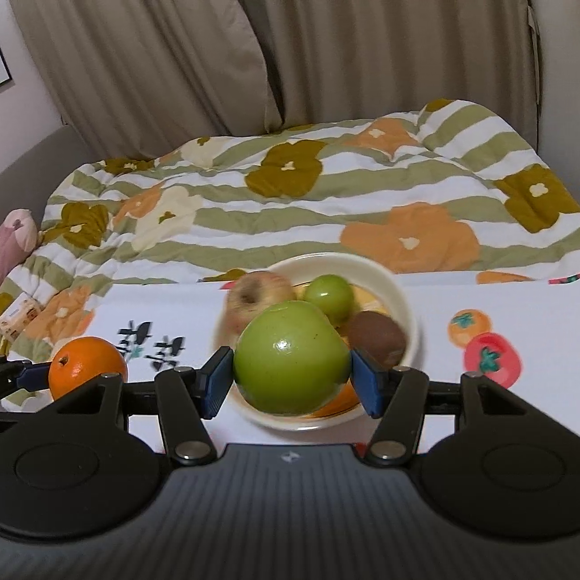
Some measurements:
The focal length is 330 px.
Prompt: If a horizontal line sweeps up the photo from its bottom edge, which would it touch first, the pink soft toy @ x=14, y=240 or the large green apple @ x=292, y=361?
Response: The large green apple.

Prompt: Which direction, left or right in the image, do you nudge the small green apple @ x=329, y=291 to move it nearer the small packet @ x=24, y=308?
Response: Left.

Prompt: Excluding the object nearer the left edge of the view, which one remains, the large green apple @ x=292, y=361 or the small packet @ x=24, y=308?
Response: The large green apple.

Prompt: If a robot asked for the rightmost of the pink soft toy @ x=14, y=240 and the small green apple @ x=329, y=291 picked the pink soft toy @ x=14, y=240, did it make a mistake?
Response: Yes.

Prompt: Which way, left or right, is the correct direction to pan the camera to centre the pink soft toy @ x=14, y=240?
Response: Left.

Prompt: Using a heat-style depth colormap where near is light and far is dark, would the small green apple @ x=329, y=291 or the large green apple @ x=292, y=361 be the darker patch? Answer the small green apple @ x=329, y=291 or the large green apple @ x=292, y=361.
Response: The small green apple.

